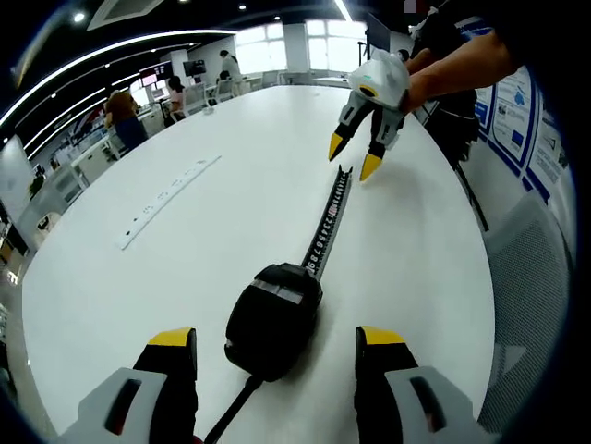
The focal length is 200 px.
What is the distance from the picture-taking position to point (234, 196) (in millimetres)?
300

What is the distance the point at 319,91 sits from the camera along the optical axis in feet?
3.598

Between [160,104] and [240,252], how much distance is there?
3314 millimetres

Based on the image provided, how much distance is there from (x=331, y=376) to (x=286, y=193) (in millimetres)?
246

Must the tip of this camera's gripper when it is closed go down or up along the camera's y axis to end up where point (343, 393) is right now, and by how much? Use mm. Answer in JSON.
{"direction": "down", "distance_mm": 77}

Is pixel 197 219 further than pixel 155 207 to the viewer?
No

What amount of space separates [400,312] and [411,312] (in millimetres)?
14

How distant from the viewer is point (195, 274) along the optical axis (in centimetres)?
20.9

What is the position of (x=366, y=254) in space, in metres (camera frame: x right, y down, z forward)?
(0.095, 0.024, 0.212)

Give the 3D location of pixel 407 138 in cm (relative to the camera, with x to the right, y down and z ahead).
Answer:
(38.7, -29.9, 46.9)

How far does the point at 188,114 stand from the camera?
6.844 ft

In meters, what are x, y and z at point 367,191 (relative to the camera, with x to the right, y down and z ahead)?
(0.134, -0.067, 0.288)

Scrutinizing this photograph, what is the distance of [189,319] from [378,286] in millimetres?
200

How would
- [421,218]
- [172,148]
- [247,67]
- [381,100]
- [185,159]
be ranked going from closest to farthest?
[381,100]
[421,218]
[185,159]
[172,148]
[247,67]

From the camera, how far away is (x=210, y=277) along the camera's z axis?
0.674ft

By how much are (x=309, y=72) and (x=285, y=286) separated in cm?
507.1

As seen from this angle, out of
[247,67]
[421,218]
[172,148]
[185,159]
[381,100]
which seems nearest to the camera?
[381,100]

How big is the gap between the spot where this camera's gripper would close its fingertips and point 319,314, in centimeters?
6.7

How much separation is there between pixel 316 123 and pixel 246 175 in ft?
1.131

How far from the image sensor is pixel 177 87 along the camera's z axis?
1.868 m

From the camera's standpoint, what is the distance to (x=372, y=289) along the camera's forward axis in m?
0.184

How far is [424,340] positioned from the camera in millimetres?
136

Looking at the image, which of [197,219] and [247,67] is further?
[247,67]

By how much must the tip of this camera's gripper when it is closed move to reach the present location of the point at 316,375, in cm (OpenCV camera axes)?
(2.4, 6.2, 1.9)

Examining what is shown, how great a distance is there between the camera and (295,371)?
13.9 centimetres

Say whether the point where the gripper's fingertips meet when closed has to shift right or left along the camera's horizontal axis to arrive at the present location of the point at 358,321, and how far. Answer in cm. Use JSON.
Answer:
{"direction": "right", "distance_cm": 6.8}

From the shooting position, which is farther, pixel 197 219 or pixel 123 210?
pixel 123 210
